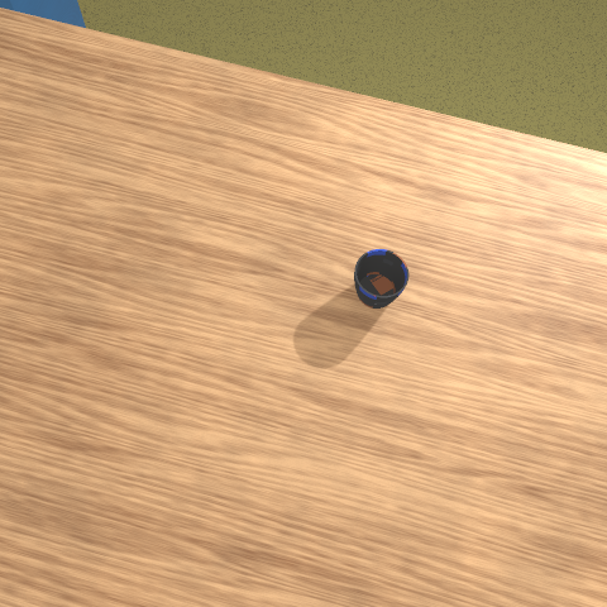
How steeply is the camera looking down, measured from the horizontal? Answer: about 65°
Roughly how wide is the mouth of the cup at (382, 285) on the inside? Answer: about 4.2cm
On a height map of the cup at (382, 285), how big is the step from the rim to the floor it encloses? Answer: about 3.3cm
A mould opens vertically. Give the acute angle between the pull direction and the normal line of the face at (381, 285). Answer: about 1°
